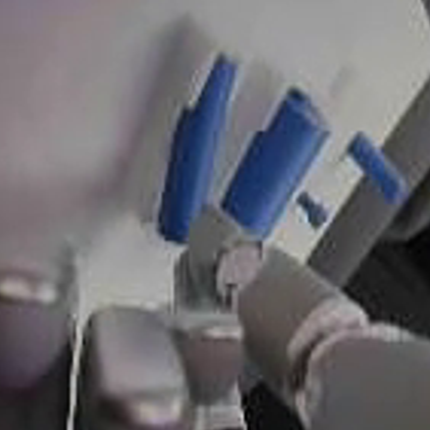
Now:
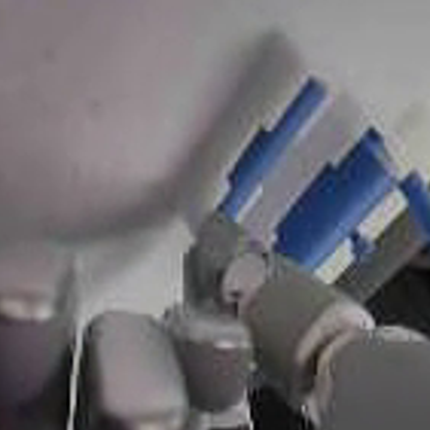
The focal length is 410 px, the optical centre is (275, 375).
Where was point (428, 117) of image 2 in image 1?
[362, 79]
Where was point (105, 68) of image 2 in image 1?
[36, 76]
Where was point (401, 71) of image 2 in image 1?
[321, 33]
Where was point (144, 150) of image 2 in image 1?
[84, 146]
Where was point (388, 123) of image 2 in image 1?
[321, 89]
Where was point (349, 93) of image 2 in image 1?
[267, 63]
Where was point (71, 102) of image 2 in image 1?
[11, 110]
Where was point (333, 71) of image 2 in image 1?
[247, 45]
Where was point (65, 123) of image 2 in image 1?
[9, 130]
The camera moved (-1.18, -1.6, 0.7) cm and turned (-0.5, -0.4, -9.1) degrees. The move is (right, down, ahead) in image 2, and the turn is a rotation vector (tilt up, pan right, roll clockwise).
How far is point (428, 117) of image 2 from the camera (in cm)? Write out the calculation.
Same point in image 1: (362, 79)
Lens distortion: too large to triangulate
Estimated depth: about 20.4 cm
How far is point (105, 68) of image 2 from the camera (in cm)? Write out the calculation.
Same point in image 1: (36, 76)
Lens distortion: too large to triangulate
Estimated depth: about 7.2 cm
